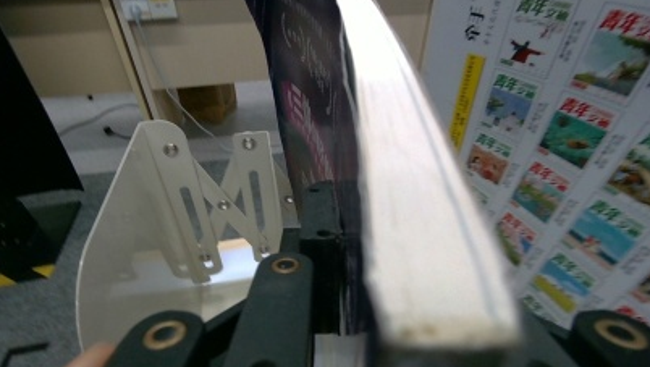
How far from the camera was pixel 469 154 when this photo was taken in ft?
0.702

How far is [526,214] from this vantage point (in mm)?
194

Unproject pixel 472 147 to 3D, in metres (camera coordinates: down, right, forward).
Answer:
(-0.021, 0.088, 0.209)

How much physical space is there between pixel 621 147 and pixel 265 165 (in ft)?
0.635

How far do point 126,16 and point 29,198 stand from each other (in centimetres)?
78.9

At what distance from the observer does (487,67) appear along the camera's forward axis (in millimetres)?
180

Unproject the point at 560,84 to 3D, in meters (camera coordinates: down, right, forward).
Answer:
(-0.044, 0.106, 0.157)

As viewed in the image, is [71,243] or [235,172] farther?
[71,243]

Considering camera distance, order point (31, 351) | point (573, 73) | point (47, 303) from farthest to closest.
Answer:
point (47, 303) > point (31, 351) > point (573, 73)

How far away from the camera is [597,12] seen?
0.136m

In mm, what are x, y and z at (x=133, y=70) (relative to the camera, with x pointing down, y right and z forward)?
(-421, -713, 1292)

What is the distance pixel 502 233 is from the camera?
0.212 meters

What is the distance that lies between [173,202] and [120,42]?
1.253 metres

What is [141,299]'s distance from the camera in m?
0.182

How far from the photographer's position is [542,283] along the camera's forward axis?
19.4cm

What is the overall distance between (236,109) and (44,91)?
84.7 centimetres

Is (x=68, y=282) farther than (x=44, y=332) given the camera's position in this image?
Yes

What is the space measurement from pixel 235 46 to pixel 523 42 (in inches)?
51.71

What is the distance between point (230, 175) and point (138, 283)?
97 millimetres

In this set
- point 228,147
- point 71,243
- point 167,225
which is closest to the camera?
point 167,225

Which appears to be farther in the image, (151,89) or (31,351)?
(151,89)

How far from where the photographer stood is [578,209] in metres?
0.168

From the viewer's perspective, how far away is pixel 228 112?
6.104 ft
